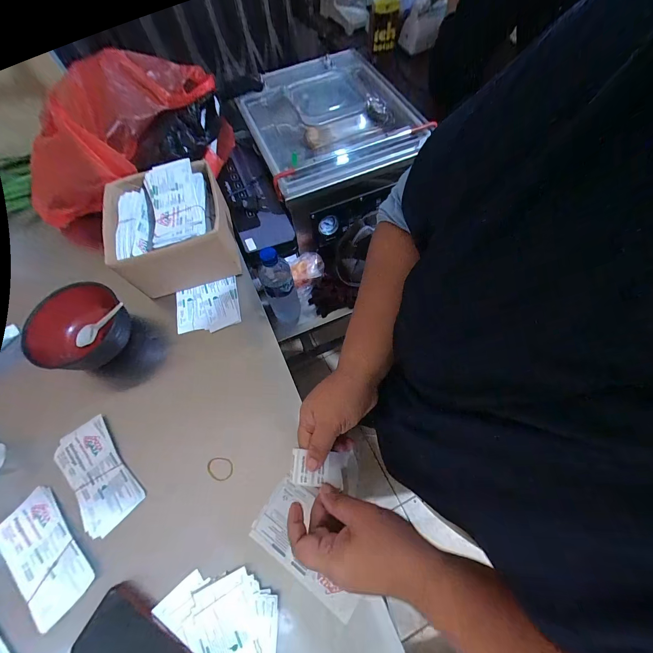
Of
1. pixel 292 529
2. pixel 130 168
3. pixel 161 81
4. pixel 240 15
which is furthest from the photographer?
pixel 240 15

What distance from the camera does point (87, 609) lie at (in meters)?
0.36

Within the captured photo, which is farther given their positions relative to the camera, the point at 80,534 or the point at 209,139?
the point at 209,139

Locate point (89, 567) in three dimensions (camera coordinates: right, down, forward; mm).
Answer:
(-300, 306, 375)

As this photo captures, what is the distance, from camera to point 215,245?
48.1 centimetres

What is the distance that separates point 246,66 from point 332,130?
86.0cm

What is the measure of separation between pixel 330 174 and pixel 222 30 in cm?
85.9

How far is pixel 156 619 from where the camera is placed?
0.35 metres

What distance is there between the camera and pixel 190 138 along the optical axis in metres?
0.51

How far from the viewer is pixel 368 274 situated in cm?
34.6

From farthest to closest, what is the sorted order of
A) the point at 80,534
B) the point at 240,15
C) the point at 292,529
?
the point at 240,15 > the point at 80,534 > the point at 292,529

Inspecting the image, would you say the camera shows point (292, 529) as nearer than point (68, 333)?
Yes

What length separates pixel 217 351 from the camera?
0.52 m

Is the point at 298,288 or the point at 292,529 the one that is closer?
the point at 292,529

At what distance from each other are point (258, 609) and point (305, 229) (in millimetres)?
662

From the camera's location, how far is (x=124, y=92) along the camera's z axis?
56.1 cm

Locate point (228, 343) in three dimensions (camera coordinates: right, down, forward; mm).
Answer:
(-172, 30, 521)

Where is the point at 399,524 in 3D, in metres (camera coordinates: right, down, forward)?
(0.065, 0.177, 0.266)

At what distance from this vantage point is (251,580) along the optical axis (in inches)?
14.17

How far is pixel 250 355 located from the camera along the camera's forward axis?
528 millimetres

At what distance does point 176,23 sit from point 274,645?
1.54 m

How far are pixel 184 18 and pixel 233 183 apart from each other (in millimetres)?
780

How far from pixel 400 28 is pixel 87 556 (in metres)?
1.23
